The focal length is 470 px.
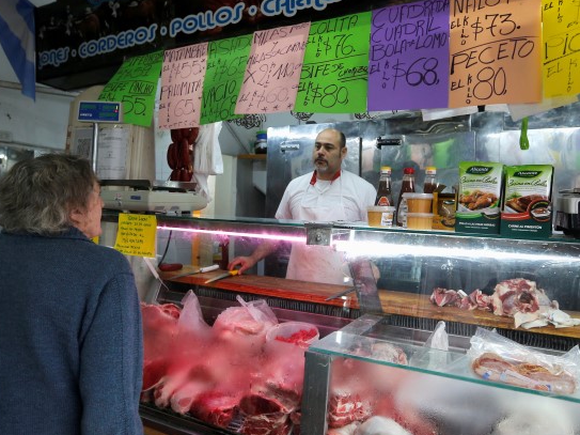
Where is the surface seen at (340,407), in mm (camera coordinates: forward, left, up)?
(1759, -192, -722)

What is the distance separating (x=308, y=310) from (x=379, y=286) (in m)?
0.49

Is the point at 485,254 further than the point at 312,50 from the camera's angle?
No

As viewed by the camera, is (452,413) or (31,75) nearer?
(452,413)

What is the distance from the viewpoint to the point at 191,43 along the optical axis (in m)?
2.62

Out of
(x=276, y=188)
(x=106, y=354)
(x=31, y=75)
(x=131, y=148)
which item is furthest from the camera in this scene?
(x=276, y=188)

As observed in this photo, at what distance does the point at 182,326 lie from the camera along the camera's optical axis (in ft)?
7.85

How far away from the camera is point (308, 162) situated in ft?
21.1

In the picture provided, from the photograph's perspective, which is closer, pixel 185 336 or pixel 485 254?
pixel 485 254

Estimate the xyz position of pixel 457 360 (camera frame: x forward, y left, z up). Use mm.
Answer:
(1666, -614, -524)

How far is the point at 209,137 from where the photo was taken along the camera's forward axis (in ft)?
9.77

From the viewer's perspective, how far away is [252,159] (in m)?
7.86

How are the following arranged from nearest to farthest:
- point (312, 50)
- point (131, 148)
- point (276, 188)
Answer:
point (312, 50) < point (131, 148) < point (276, 188)

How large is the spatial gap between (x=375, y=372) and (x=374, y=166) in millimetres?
4448

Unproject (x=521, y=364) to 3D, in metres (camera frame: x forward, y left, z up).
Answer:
(1.59, -0.82, -0.52)

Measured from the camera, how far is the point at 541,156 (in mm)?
5032

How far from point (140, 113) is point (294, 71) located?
0.95 metres

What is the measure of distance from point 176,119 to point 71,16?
55.6 inches

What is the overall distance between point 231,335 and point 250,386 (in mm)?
281

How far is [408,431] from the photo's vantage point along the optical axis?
5.46 ft

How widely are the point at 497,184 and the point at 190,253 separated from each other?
198 centimetres

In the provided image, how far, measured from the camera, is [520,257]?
1.78 metres

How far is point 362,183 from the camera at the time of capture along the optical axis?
4.71m
